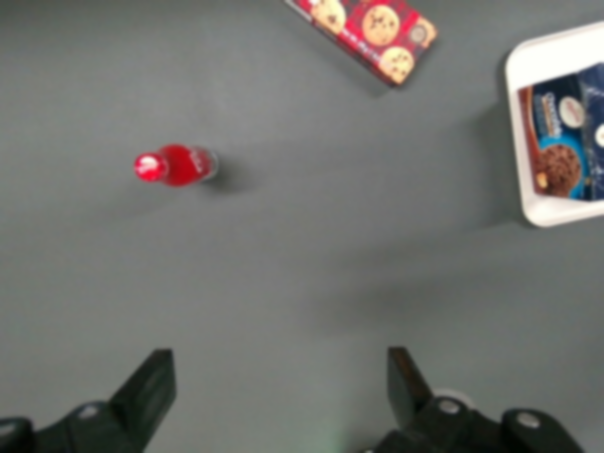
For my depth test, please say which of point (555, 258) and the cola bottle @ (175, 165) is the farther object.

Point (555, 258).

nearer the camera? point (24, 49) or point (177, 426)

Point (24, 49).

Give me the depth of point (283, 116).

54 centimetres.

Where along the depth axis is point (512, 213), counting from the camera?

56 centimetres.

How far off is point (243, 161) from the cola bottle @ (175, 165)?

19 centimetres.

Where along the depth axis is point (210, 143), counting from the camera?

54 centimetres.

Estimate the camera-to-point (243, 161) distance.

55 centimetres.

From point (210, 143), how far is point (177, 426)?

50 centimetres.

